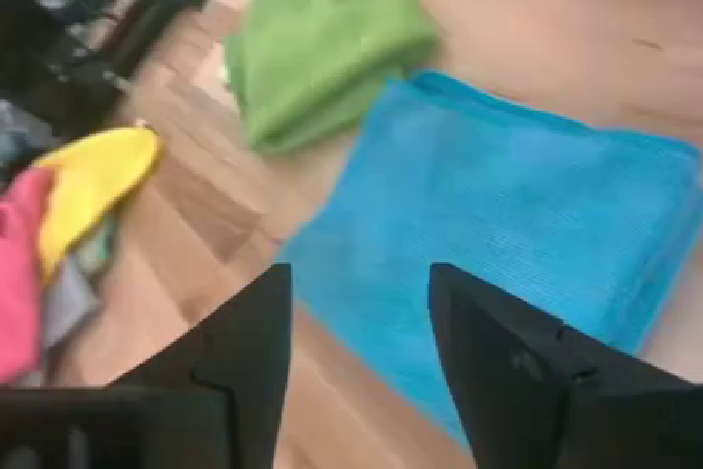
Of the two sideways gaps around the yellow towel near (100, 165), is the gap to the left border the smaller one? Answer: yes
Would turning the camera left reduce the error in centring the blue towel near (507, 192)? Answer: no
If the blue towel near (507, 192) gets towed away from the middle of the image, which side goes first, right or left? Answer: right
